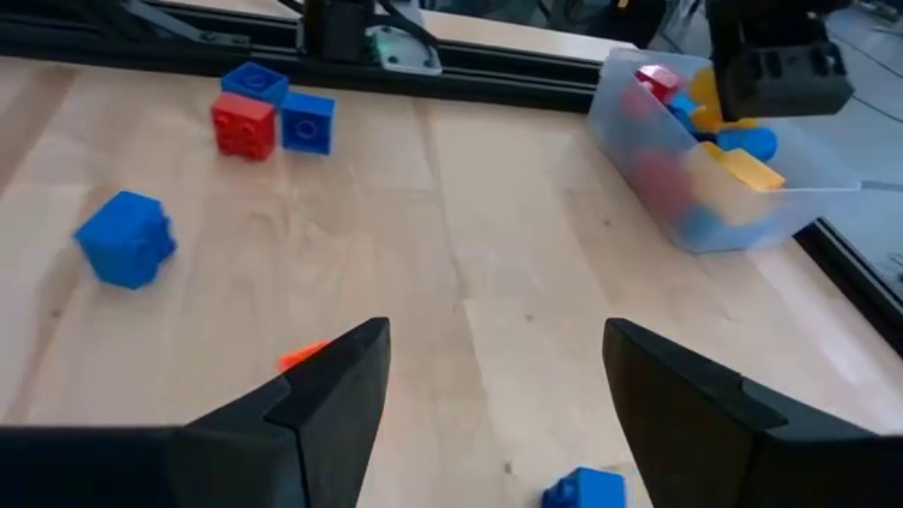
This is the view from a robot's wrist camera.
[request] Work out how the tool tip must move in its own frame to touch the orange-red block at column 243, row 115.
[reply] 13.7 centimeters left, 3.9 centimeters up and 18.8 centimeters forward
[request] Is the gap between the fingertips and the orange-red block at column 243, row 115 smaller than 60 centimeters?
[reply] Yes
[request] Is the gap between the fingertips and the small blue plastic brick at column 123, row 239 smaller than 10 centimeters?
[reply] No
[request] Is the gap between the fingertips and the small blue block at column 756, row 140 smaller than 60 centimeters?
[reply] Yes
